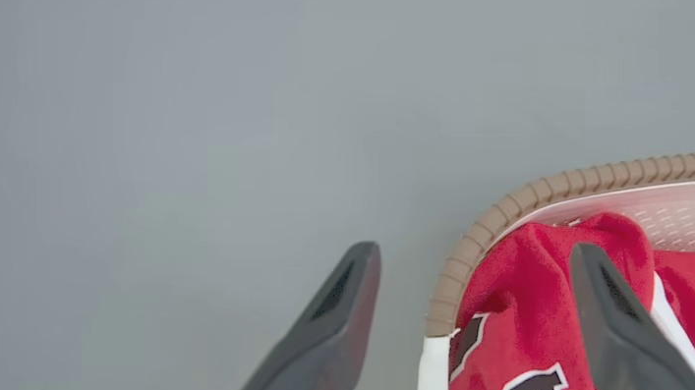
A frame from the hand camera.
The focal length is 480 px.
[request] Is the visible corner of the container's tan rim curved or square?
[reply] curved
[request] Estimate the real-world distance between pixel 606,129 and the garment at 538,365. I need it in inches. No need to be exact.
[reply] 10 in
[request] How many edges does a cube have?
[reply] 12 edges
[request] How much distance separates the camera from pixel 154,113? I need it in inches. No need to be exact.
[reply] 13 in
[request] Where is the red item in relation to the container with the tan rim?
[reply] inside the container
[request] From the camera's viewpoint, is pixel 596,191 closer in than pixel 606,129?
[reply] yes
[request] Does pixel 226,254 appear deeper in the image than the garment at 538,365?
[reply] yes
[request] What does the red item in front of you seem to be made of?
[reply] It seems to be made of soft fabric.
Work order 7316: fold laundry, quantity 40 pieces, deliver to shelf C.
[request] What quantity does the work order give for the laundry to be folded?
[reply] 40 pieces
